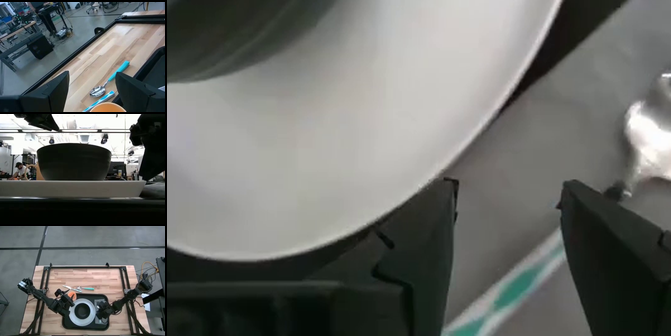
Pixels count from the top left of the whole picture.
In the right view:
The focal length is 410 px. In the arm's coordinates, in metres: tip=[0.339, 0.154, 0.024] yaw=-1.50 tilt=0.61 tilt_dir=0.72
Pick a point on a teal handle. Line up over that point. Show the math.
Teal handle: pixel (511, 278)
Spot straight below the gripper: (544, 198)
Error right in the image ≈ -0.010 m
Error up in the image ≈ -0.025 m
Image right, in the arm's axes = (cos(yaw), sin(yaw)) = (cos(-1.50), sin(-1.50)) = (0.071, -0.997)
Image up, in the arm's axes = (-sin(yaw), cos(yaw)) = (0.997, 0.071)
Move = error right × image right + error up × image up = -0.010 × (0.071, -0.997) + (-0.025) × (0.997, 0.071) = (-0.026, 0.008) m
New position = tip + move = (0.339, 0.154) + (-0.026, 0.008) = (0.313, 0.162) m
Length of the move = √((-0.026)² + 0.008²) = 0.027 m
Lined up before moving (within 0.02 m)? 0.027 ≥ 0.02, so no
